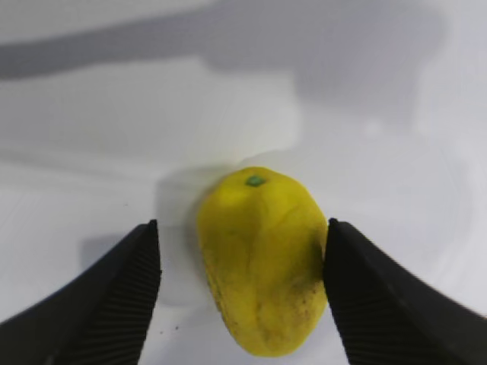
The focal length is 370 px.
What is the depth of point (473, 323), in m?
0.067
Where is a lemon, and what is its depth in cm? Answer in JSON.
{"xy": [262, 227], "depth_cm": 11.2}
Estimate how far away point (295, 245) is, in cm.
11.5
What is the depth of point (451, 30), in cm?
19.1
